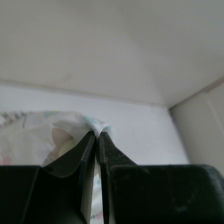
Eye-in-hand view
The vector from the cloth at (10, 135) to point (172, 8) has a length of 372 mm.
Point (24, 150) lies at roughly 313 mm from the camera.
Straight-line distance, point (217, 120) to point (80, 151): 728 mm.
